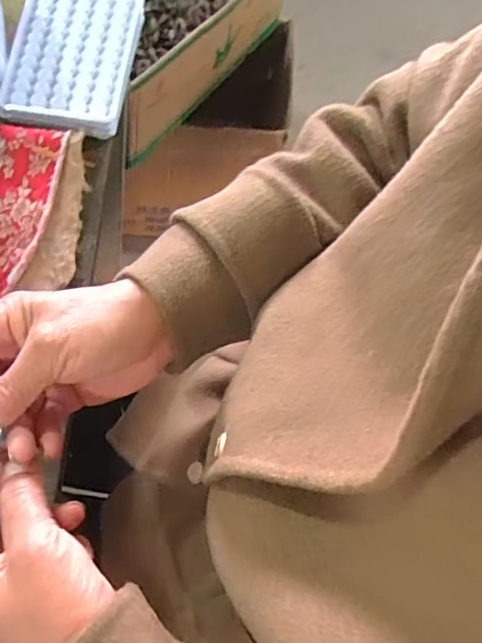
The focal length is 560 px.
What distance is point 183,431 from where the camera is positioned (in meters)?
0.403

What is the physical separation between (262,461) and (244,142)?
84.7cm

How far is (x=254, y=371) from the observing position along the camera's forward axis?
0.273 metres

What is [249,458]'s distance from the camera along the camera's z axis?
0.793 feet

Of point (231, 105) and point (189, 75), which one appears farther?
point (231, 105)

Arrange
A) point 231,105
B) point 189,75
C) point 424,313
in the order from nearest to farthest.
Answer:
point 424,313 → point 189,75 → point 231,105

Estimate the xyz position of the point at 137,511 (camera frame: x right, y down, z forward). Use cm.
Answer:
(-8.9, 16.4, 45.5)

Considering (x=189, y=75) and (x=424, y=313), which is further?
(x=189, y=75)

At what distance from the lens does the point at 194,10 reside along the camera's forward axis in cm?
88.2

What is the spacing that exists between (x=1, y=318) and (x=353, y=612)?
0.687 feet

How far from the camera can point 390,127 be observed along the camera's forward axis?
0.345 metres

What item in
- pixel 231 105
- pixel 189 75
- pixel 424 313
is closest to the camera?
pixel 424 313

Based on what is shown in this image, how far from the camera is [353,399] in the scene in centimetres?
24.2

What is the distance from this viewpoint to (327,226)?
0.324 m

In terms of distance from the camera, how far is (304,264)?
322 millimetres

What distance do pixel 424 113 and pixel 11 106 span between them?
288mm

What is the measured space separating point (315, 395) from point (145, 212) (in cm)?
91.2

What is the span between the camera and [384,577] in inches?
8.16

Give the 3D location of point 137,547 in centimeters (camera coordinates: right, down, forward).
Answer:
(-8.8, 19.3, 44.7)

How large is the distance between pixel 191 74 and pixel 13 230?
0.556m

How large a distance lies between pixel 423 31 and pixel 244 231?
1615mm

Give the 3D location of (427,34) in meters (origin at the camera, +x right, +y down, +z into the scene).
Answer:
(0.457, -0.736, 1.723)
